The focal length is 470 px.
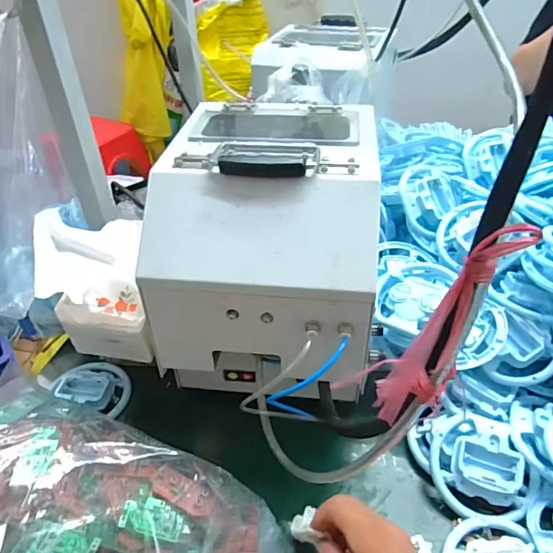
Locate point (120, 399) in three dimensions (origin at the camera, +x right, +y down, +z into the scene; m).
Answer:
(-0.193, 0.153, 0.588)

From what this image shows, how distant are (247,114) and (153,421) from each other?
37.3cm

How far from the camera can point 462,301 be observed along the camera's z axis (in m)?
0.28

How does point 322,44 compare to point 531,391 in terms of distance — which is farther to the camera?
point 322,44

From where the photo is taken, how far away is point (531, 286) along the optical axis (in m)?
0.54

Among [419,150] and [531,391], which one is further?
[419,150]

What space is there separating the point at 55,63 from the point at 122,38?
5.710 ft

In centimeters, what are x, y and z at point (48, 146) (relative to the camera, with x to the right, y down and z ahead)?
(-26.0, -14.8, 54.1)

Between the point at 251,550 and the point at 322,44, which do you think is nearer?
the point at 251,550

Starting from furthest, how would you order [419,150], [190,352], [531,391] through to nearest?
[419,150]
[531,391]
[190,352]

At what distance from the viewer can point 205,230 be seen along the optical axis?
433 millimetres

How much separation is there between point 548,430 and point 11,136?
61.2 cm

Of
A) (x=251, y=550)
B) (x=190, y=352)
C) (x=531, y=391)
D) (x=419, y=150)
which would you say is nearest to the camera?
(x=251, y=550)

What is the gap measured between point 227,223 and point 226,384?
0.724ft

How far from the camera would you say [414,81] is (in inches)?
49.03

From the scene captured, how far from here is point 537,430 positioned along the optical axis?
481 mm

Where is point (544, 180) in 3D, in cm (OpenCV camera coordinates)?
(36.8, -13.2, 65.1)

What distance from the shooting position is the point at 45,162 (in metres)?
0.54

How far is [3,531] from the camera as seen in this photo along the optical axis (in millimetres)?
365

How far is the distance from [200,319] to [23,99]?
295mm

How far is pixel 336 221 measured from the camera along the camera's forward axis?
419 mm

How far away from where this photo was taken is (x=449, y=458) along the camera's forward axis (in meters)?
0.49

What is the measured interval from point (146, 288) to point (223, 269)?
74 millimetres
